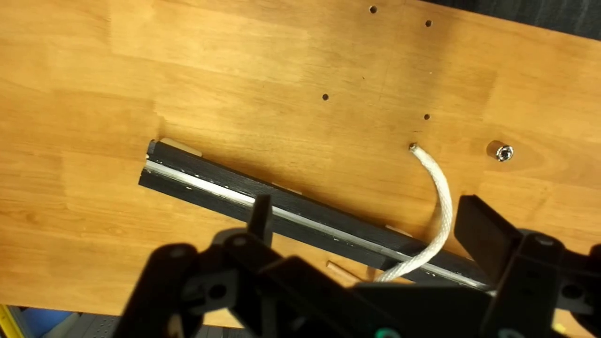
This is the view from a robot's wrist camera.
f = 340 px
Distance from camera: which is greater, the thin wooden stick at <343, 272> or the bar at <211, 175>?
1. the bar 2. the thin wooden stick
2
